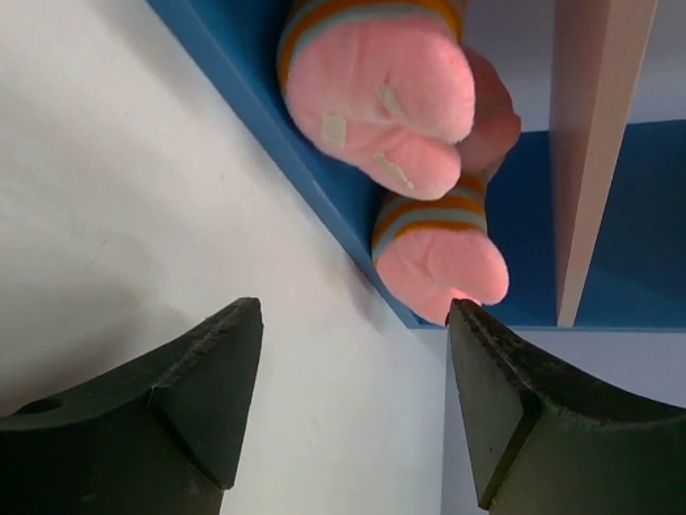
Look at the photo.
For this image, is point (685, 305) less than 600 mm away from the camera? (yes/no)

yes

What's the 3D distance point (483, 233) to point (584, 325) (mm)? A rough figure will do.

187 mm

How much distance separates the camera from point (584, 325) (mm)? A rough figure will do.

407 mm

Find the distance between point (284, 58) and the camera. Measure in mm. A rough figure will do.

184 mm

How far is point (483, 233) from where the picture was taken (mm)? A rough figure will do.

281 mm

camera distance: point (130, 480) less than point (286, 326)? (yes/no)

yes

